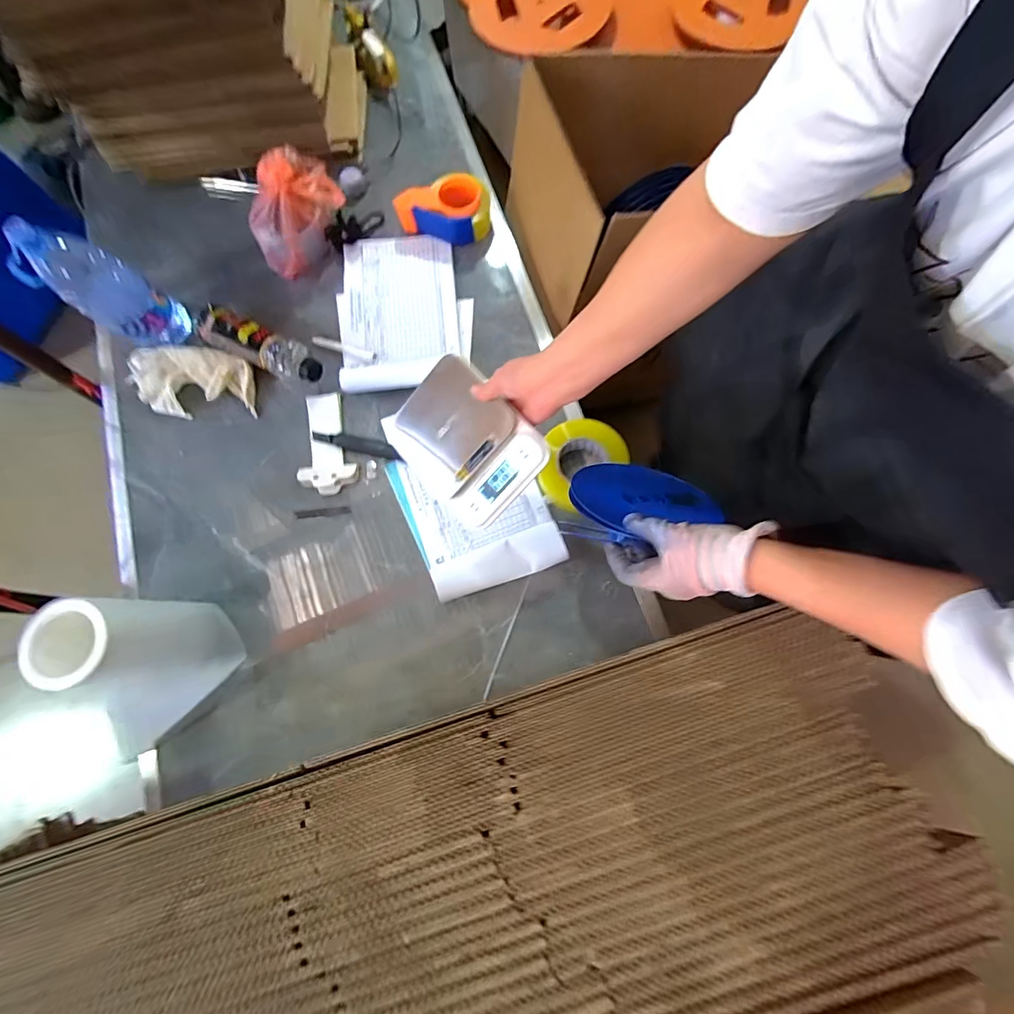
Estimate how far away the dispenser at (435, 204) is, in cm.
84.6
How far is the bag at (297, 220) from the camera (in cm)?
80.5
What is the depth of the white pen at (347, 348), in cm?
80.8
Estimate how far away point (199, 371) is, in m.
0.79
